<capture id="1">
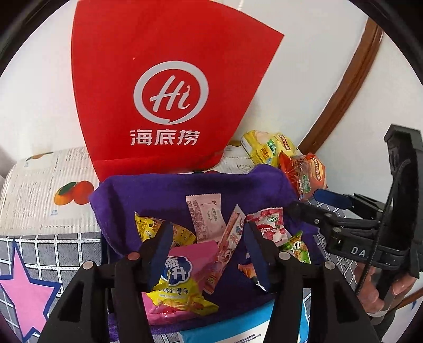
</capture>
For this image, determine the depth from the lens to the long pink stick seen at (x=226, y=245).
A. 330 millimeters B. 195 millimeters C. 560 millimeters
B. 195 millimeters
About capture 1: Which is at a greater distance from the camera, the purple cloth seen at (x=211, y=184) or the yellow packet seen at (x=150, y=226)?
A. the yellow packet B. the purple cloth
B. the purple cloth
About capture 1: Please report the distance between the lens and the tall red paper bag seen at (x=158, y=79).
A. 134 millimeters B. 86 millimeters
A. 134 millimeters
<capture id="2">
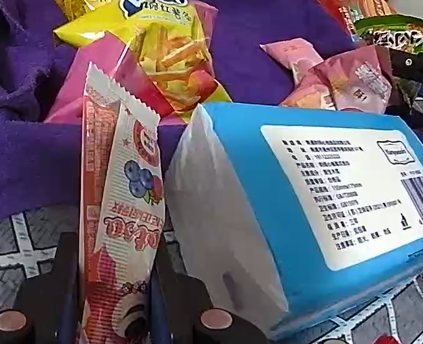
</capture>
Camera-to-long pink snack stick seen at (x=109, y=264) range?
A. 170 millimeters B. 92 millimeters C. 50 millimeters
B. 92 millimeters
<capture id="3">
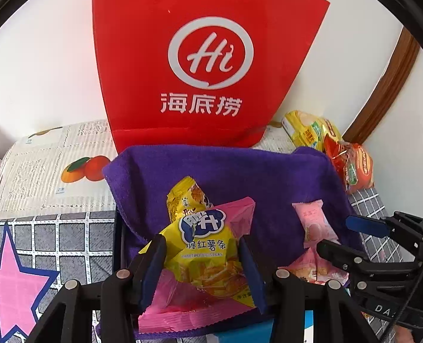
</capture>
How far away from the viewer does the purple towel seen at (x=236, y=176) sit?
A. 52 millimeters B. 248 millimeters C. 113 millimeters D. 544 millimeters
B. 248 millimeters
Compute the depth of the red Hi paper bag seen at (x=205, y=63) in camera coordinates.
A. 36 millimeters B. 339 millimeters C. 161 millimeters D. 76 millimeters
C. 161 millimeters
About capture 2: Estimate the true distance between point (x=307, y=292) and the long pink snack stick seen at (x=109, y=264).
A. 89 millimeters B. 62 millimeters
B. 62 millimeters
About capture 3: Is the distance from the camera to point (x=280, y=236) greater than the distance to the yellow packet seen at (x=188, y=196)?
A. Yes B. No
A. Yes
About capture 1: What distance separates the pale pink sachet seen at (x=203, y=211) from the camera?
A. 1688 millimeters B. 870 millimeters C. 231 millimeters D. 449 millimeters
C. 231 millimeters
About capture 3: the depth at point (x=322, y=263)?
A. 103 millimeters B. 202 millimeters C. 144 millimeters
C. 144 millimeters
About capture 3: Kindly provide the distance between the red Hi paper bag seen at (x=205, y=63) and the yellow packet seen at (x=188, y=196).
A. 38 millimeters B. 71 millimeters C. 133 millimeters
C. 133 millimeters
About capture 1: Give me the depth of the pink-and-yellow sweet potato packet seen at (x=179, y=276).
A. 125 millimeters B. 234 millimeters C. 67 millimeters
A. 125 millimeters
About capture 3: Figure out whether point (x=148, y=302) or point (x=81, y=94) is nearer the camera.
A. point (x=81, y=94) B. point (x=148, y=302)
B. point (x=148, y=302)
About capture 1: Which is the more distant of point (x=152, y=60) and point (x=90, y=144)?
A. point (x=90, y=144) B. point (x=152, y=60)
A. point (x=90, y=144)
